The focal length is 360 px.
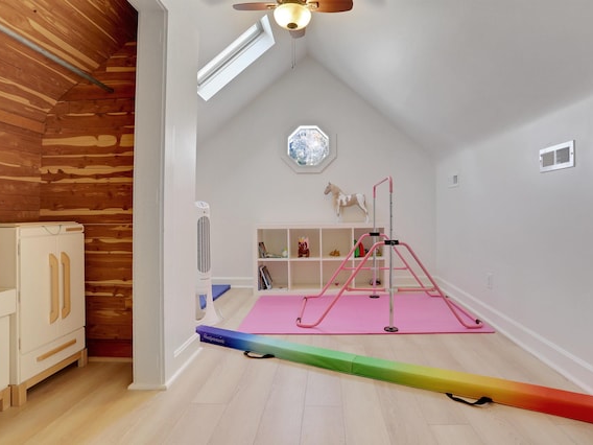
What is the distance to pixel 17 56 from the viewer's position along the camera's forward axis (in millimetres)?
1904

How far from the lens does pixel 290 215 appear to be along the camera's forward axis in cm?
463

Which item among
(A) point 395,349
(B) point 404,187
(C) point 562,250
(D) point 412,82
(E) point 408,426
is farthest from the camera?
(B) point 404,187

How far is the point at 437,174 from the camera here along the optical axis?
4470 mm

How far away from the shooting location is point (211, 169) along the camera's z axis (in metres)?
4.69

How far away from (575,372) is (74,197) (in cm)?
313

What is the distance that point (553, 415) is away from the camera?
1597 mm

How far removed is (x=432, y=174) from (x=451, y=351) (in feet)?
8.94

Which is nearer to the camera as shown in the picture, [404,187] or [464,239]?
[464,239]

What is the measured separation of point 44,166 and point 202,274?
1326mm

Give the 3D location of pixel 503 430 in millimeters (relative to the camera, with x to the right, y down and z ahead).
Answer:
(872, 876, 1491)

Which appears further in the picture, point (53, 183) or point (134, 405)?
point (53, 183)

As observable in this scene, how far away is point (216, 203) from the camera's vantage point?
4.69 m

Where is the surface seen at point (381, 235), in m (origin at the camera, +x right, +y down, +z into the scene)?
(0.98, 0.15, 4.13)

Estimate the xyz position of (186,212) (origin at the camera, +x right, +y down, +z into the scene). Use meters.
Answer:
(-0.70, -0.06, 2.32)

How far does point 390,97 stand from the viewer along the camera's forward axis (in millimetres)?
3818

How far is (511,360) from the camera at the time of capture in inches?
87.3

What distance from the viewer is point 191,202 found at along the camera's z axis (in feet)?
7.89

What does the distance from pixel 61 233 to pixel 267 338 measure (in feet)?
4.68

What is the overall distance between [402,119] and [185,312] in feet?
10.5

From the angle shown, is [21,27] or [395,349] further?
[395,349]

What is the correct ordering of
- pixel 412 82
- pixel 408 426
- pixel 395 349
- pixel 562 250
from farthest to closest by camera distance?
1. pixel 412 82
2. pixel 395 349
3. pixel 562 250
4. pixel 408 426

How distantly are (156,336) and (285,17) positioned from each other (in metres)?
2.04
